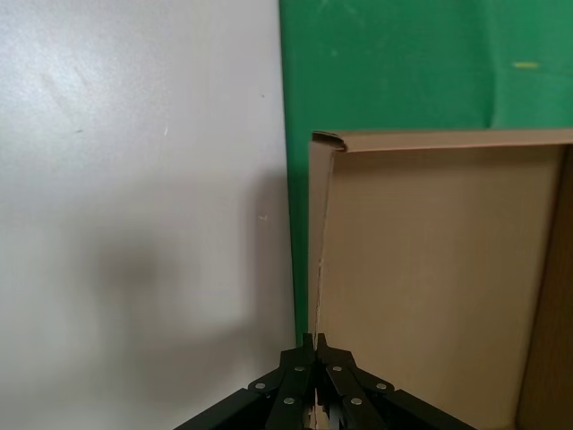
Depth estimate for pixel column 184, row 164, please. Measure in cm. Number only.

23.9

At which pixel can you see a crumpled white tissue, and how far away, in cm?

Not in frame.

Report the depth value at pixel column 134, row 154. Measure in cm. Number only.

22.4

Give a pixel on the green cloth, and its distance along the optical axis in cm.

column 403, row 63, 32.4 centimeters

